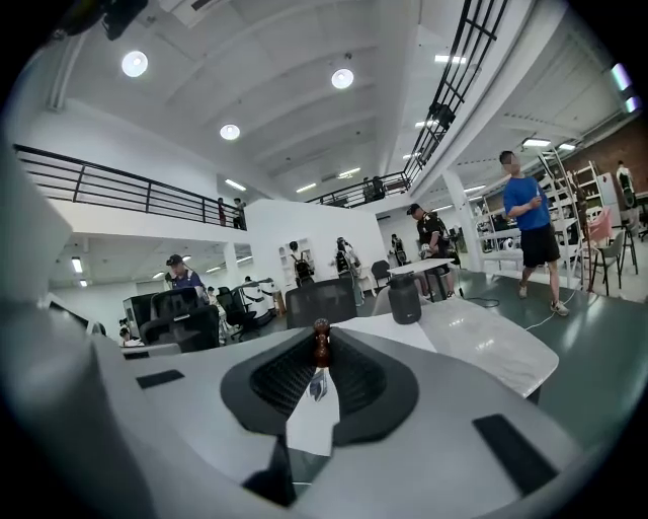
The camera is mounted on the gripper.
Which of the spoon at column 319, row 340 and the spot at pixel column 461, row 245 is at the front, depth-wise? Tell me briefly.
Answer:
The spoon at column 319, row 340.
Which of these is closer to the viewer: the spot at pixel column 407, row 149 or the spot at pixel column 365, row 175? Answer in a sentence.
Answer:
The nearer one is the spot at pixel column 407, row 149.
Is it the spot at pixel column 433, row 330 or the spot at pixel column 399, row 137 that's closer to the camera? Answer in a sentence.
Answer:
The spot at pixel column 433, row 330 is nearer.
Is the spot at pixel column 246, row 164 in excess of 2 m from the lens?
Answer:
yes
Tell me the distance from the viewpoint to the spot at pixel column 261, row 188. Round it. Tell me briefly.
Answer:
5.2 m from the camera.
